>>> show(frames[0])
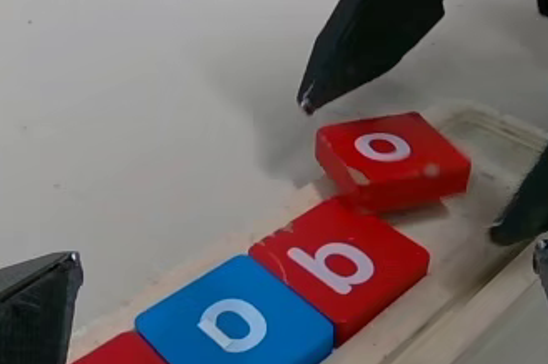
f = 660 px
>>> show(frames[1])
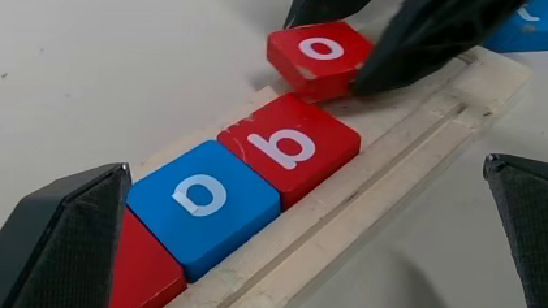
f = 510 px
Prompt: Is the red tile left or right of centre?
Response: Left.

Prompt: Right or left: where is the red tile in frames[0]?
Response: Right.

